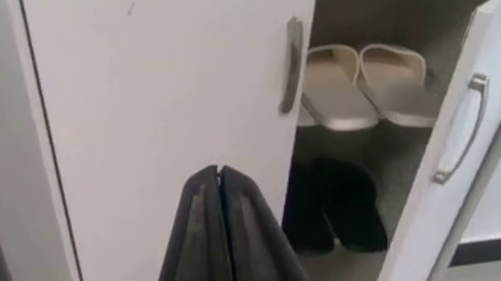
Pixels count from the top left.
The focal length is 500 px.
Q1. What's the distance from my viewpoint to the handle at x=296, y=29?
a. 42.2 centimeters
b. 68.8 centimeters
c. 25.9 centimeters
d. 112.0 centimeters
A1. a

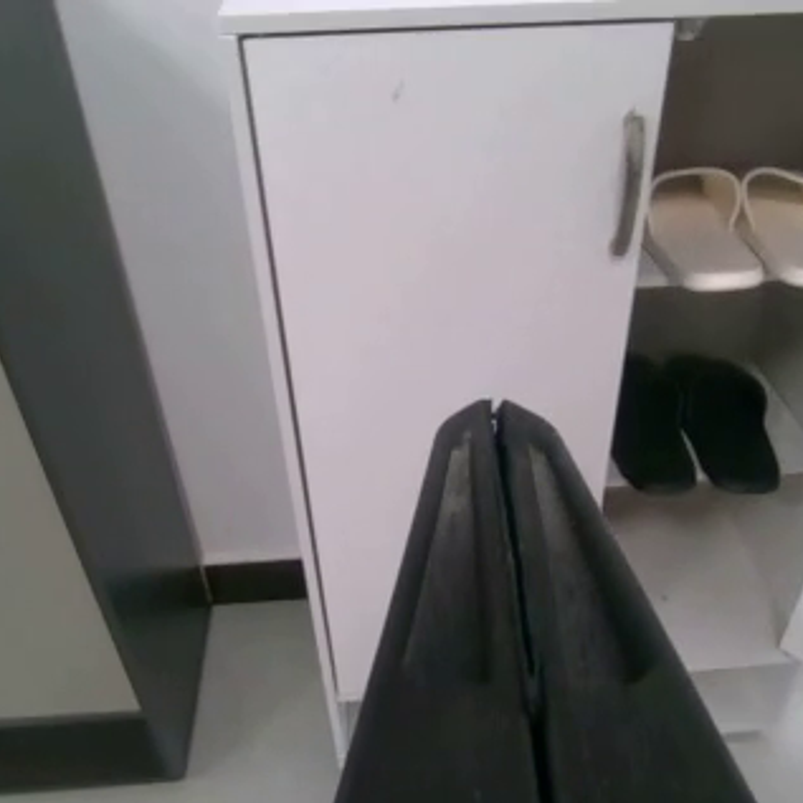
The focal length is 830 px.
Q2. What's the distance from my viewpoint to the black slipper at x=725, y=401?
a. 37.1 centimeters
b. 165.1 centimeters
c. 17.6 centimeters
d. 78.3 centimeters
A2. d

